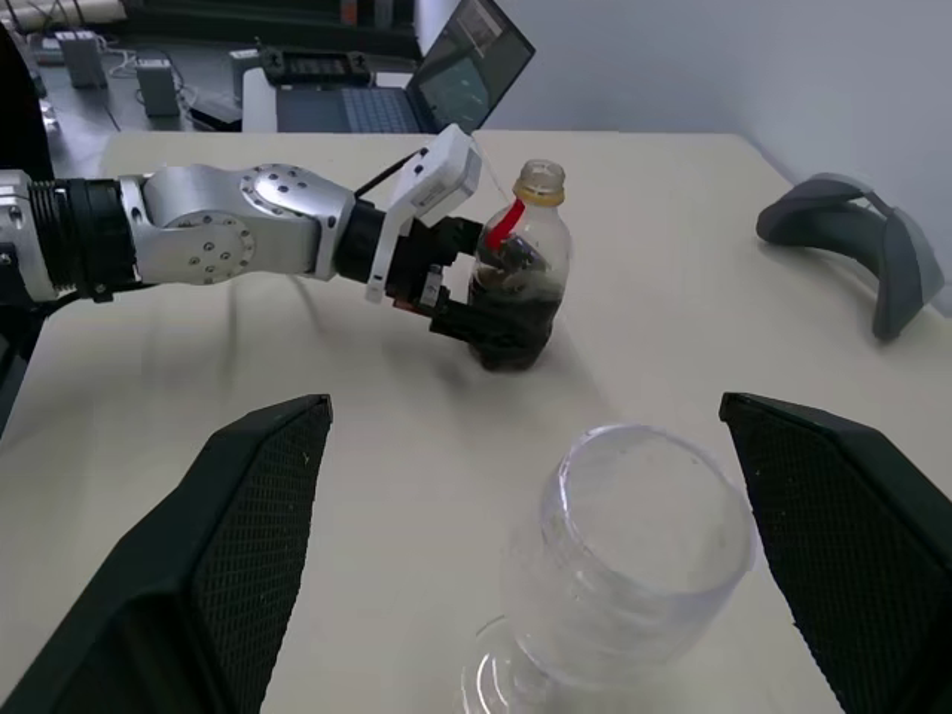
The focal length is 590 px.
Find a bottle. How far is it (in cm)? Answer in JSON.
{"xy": [524, 249], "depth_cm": 36.3}
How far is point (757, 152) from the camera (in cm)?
77.1
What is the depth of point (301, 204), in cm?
34.4
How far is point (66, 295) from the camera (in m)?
0.335
